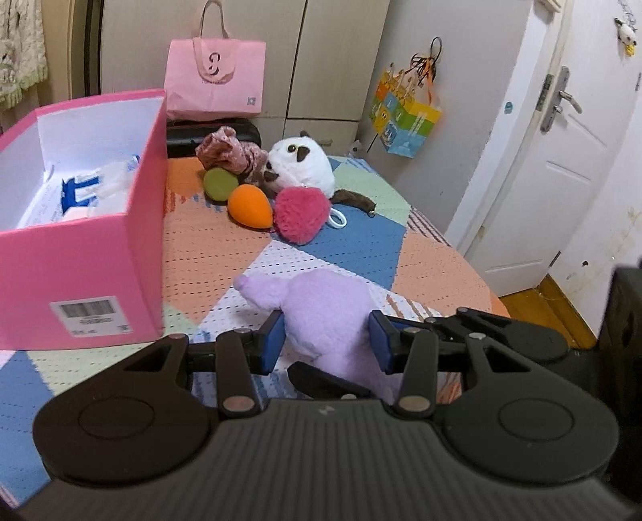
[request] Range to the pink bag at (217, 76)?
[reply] 76.4 cm.
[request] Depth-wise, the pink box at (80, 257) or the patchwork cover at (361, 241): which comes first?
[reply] The pink box.
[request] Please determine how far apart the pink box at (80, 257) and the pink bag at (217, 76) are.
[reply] 86.1 cm.
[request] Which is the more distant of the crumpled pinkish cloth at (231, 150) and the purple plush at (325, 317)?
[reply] The crumpled pinkish cloth.
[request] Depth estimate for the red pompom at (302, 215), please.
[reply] 28.4 cm.
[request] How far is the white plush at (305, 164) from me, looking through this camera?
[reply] 31.5 cm.
